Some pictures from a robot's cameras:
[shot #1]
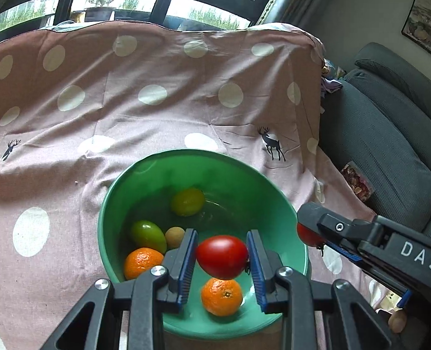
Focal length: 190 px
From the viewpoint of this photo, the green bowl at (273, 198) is 22.7 cm away.
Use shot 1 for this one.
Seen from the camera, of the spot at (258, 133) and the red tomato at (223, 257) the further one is the spot at (258, 133).
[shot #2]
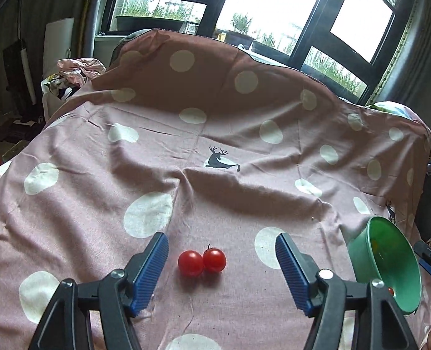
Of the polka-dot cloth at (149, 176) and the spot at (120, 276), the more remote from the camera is the polka-dot cloth at (149, 176).
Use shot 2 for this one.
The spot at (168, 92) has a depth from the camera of 45.7 cm.
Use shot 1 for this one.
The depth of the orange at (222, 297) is 15.2 cm.
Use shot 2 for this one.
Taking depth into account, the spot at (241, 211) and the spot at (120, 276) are 22.6 cm apart.
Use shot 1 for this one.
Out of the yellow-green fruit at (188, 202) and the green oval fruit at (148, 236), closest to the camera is the green oval fruit.
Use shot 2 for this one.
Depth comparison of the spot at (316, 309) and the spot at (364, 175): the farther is the spot at (364, 175).
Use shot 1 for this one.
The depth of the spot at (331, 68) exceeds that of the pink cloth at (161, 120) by 18.0 cm.
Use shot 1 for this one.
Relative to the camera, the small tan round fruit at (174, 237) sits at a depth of 19.9 cm.
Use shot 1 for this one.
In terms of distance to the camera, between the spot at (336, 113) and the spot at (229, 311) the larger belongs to the spot at (336, 113).
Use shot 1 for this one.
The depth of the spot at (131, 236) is 18.2 cm.
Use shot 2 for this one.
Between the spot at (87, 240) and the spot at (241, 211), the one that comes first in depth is the spot at (87, 240).
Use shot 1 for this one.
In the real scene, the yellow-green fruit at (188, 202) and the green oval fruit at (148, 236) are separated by 7.0 cm, point to point.
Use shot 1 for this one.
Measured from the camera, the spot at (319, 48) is 44.8 cm away.
